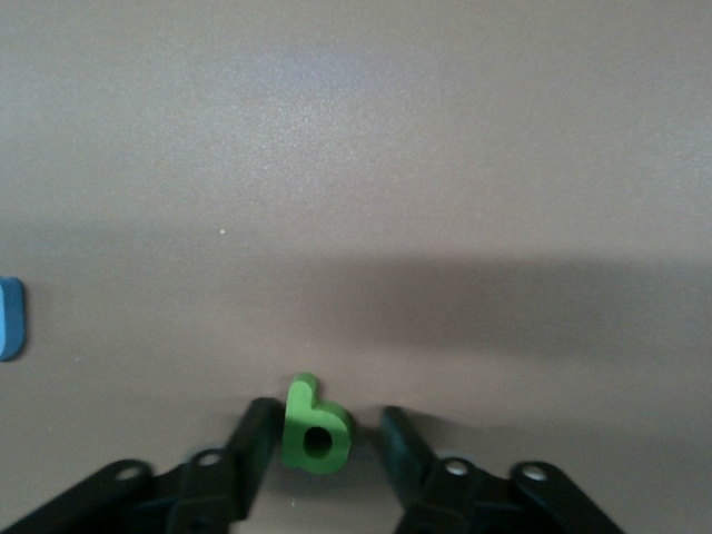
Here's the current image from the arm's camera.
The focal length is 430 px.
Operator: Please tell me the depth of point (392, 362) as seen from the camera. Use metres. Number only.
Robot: 0.148
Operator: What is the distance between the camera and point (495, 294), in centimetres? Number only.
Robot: 14.1
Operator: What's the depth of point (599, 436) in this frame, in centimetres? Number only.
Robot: 14.3
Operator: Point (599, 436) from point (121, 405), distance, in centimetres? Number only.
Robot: 17.2
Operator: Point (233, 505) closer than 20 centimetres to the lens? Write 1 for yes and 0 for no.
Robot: 1
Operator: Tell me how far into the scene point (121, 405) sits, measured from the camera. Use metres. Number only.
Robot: 0.162
